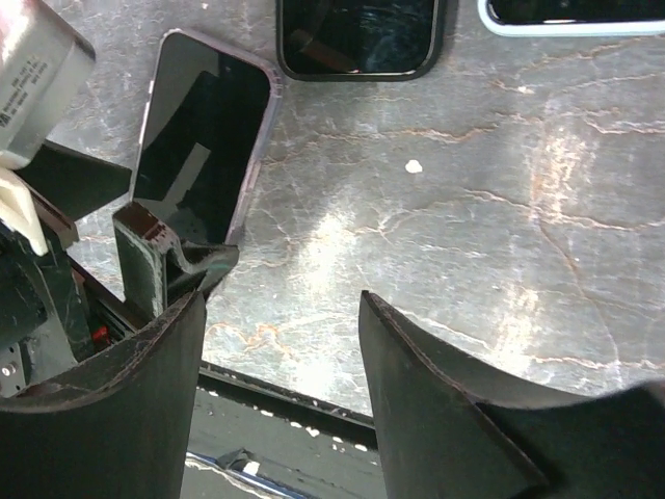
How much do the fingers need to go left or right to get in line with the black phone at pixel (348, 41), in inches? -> 1.2 to the right
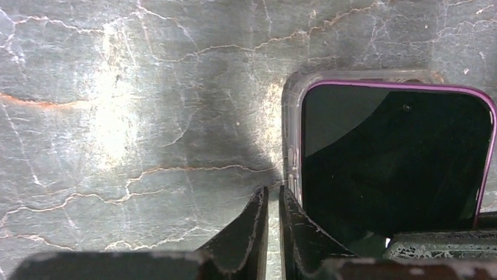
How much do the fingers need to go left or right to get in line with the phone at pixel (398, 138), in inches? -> 2.1 to the right
